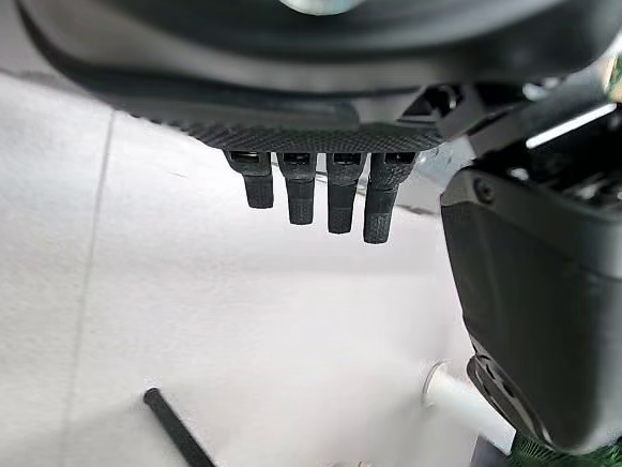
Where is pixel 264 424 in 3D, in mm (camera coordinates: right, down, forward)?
(-125, 521, 866)

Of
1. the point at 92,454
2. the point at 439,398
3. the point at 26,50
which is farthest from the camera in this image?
the point at 439,398

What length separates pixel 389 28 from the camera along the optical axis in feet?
0.141

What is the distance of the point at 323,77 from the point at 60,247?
0.571 meters

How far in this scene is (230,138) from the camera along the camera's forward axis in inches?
3.29

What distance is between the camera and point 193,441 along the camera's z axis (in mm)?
509

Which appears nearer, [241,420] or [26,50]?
[26,50]

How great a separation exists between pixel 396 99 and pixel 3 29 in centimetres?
35.5

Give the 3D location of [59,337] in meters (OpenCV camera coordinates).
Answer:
(-0.387, 0.161, 0.500)

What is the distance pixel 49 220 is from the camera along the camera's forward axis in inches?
18.53

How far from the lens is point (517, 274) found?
2.44 inches

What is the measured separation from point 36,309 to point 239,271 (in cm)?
34.2

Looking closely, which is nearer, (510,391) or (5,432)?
(510,391)

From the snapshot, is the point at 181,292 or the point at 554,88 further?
the point at 181,292

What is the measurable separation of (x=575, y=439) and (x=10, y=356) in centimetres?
64.1

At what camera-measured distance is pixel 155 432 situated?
63.8 cm

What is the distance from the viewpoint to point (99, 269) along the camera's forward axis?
524mm

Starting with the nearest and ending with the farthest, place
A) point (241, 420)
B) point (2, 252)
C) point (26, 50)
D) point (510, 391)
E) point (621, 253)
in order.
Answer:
1. point (621, 253)
2. point (510, 391)
3. point (26, 50)
4. point (2, 252)
5. point (241, 420)

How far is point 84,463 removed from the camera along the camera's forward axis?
1.812 ft

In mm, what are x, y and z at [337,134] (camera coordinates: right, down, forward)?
(6, -22, 74)

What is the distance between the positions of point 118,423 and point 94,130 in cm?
50.7

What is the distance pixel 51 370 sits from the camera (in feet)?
1.640

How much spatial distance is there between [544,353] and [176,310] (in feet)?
2.137
